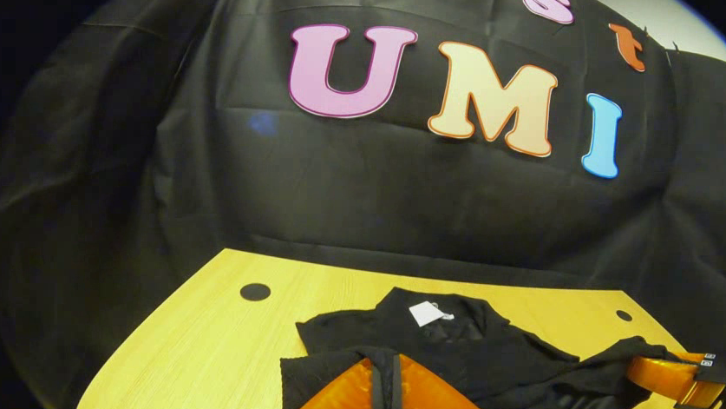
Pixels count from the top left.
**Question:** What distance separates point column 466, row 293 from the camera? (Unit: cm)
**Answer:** Measured from the camera, point column 466, row 293 is 47.3 centimeters away.

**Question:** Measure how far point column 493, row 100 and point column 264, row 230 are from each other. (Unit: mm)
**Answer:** The segment joining point column 493, row 100 and point column 264, row 230 has a length of 674 millimeters.

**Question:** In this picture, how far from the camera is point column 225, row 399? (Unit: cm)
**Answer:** In camera coordinates, point column 225, row 399 has a depth of 18.8 centimeters.

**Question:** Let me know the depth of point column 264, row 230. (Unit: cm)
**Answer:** From the viewpoint of this photo, point column 264, row 230 is 66.2 centimeters away.

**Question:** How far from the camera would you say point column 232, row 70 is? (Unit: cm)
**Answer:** From the viewpoint of this photo, point column 232, row 70 is 59.8 centimeters away.

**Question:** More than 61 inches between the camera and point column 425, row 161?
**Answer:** No.

